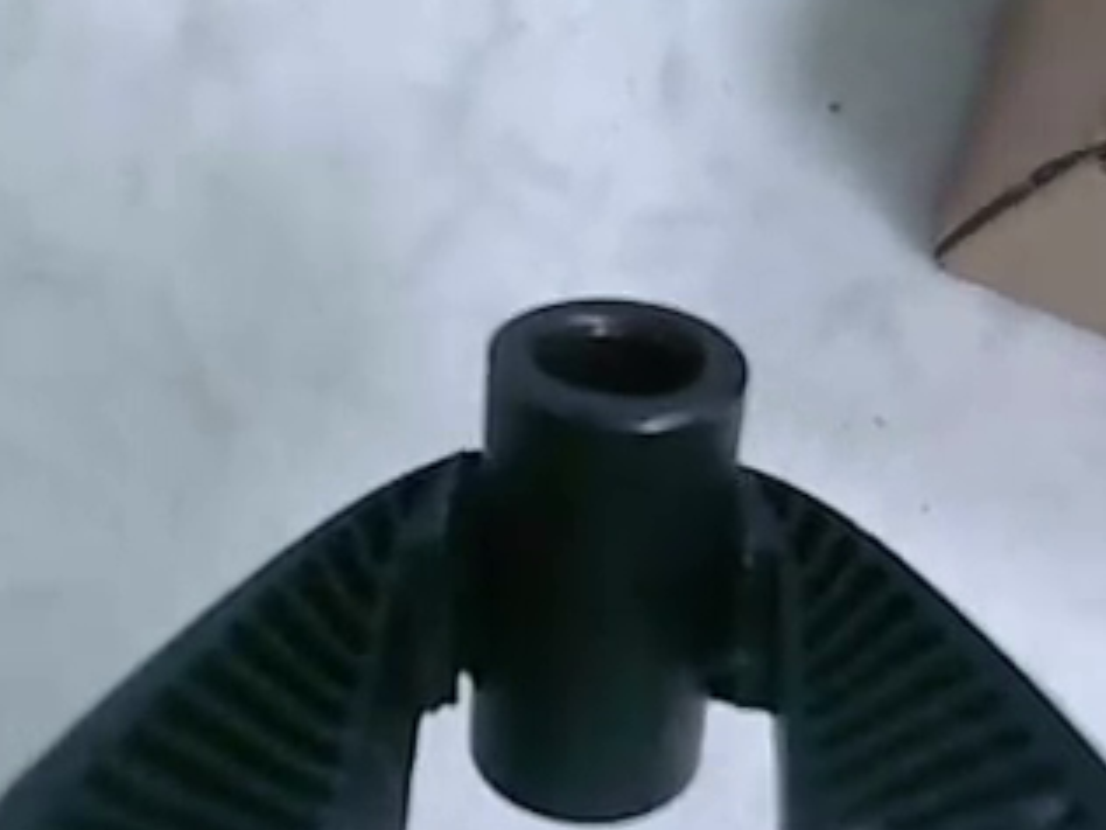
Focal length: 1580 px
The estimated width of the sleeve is one inch.
